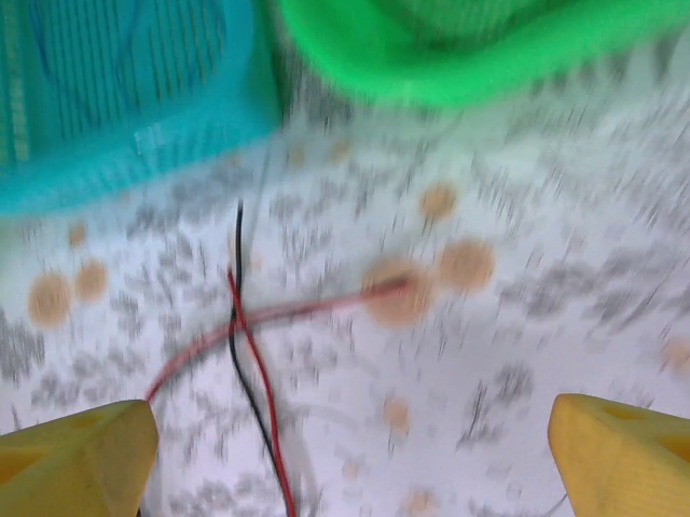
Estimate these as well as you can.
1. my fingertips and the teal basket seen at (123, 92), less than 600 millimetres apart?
Yep
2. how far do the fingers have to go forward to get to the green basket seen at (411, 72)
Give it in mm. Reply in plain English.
The axial distance from the jaws to the green basket seen at (411, 72) is 88 millimetres.
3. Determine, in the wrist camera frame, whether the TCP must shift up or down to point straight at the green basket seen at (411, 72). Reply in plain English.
Pointing the TCP at the green basket seen at (411, 72) means moving it in the image up.
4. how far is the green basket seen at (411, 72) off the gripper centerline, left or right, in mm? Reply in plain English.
With respect to the gripper tips, the lateral displacement of the green basket seen at (411, 72) is 21 millimetres right.
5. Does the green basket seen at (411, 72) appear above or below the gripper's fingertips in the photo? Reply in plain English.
The green basket seen at (411, 72) appears above the gripper's fingertips in the photo.
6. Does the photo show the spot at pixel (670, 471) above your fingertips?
Nope.
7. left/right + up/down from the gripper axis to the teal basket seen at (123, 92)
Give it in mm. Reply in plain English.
The sideways and vertical offset from the gripper's axis to the teal basket seen at (123, 92) is 164 millimetres left and 53 millimetres up.
